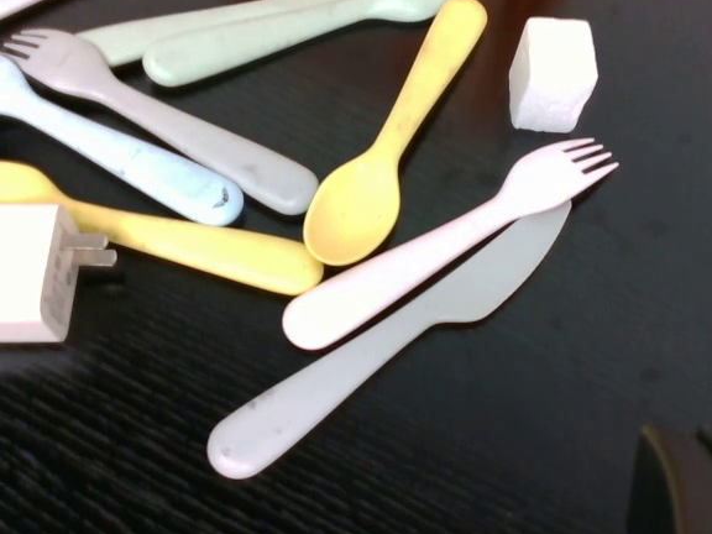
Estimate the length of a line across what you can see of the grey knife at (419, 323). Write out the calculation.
Actual span ≈ 16.3 cm
Opposite edges: (213, 464), (563, 225)
Span in the image = √((563 − 213)² + (464 − 225)²) = 424 px
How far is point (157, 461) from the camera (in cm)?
25.4
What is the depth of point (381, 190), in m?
0.298
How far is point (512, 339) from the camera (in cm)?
28.4
